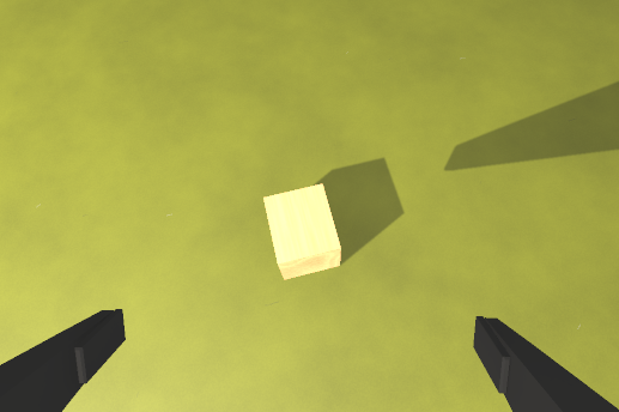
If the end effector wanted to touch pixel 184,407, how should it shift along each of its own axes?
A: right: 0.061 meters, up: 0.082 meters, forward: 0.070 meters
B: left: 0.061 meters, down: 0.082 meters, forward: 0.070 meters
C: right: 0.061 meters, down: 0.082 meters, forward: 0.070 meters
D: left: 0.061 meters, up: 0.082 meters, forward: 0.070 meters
B
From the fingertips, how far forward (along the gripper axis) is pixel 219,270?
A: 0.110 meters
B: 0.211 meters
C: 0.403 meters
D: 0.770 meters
A
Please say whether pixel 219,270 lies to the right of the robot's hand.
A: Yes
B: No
B
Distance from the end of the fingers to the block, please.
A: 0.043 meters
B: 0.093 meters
B
